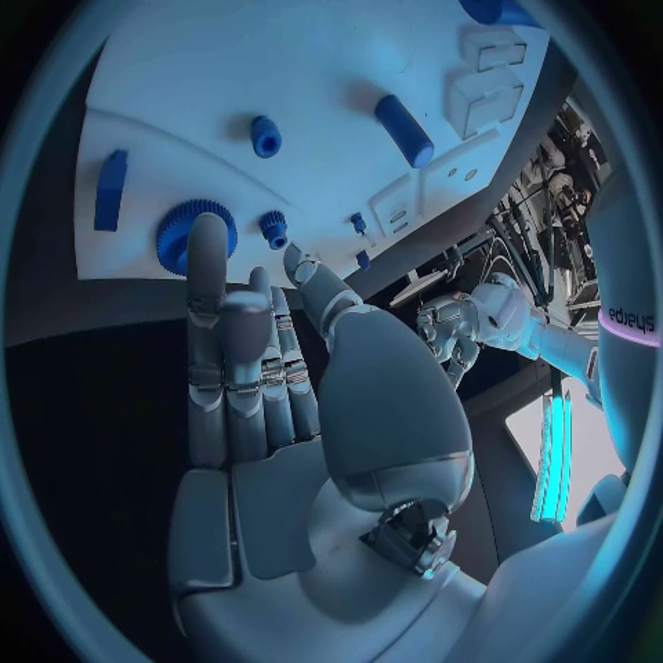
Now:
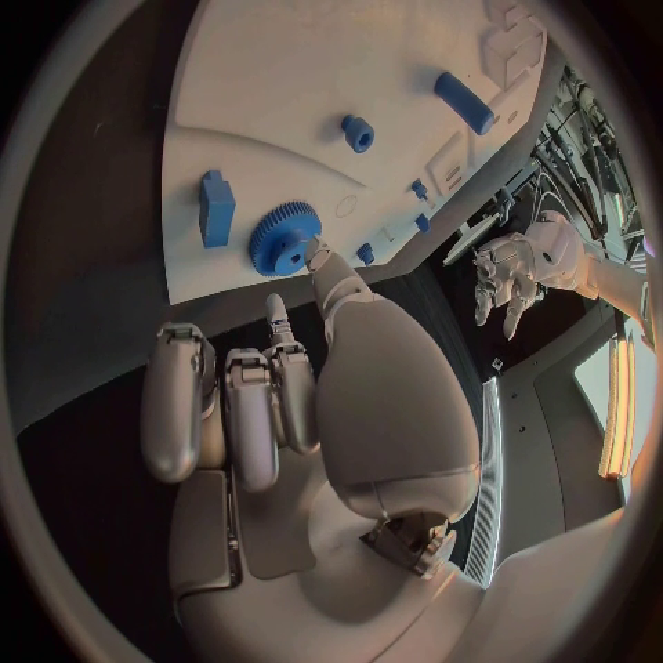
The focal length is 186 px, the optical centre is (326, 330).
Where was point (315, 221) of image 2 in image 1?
[229, 227]
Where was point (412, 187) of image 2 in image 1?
[351, 219]
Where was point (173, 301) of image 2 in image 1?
[80, 276]
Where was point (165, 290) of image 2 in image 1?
[74, 264]
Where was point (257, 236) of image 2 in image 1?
[162, 229]
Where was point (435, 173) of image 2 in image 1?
[378, 211]
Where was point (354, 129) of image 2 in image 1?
[258, 130]
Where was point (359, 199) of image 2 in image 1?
[285, 216]
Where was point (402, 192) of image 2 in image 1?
[339, 222]
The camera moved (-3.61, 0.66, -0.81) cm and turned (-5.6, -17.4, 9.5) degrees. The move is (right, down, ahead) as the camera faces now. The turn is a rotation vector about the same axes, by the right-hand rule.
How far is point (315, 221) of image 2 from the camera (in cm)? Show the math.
In image 1: (229, 227)
Lens distortion: too large to triangulate
Estimated depth: about 13.0 cm
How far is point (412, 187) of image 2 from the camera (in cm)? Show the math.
In image 1: (351, 219)
Lens distortion: too large to triangulate
Estimated depth: about 17.8 cm
